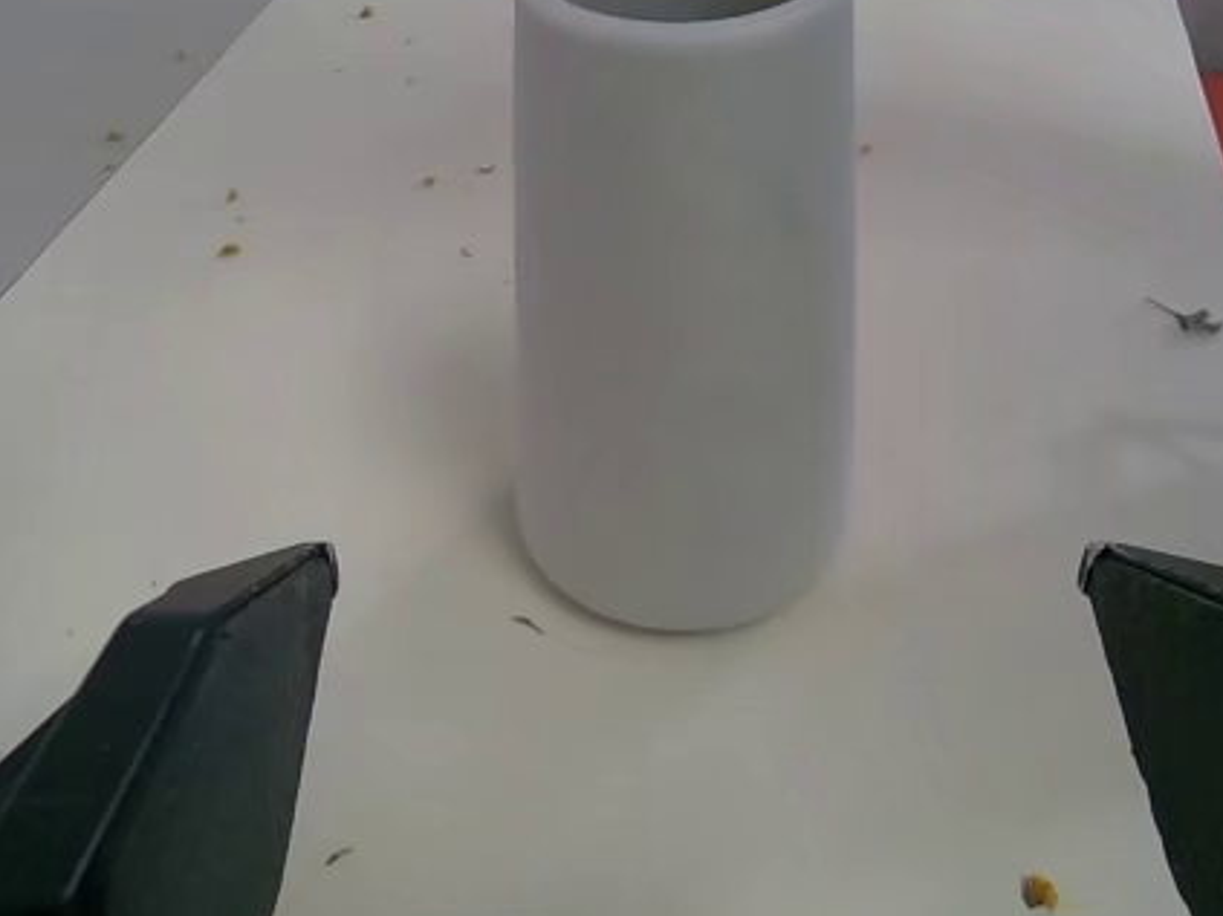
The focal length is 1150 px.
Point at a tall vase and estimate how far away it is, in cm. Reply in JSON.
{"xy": [683, 82], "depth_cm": 18.0}
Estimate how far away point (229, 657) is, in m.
0.077
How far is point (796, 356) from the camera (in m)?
0.227
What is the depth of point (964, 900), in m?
0.219
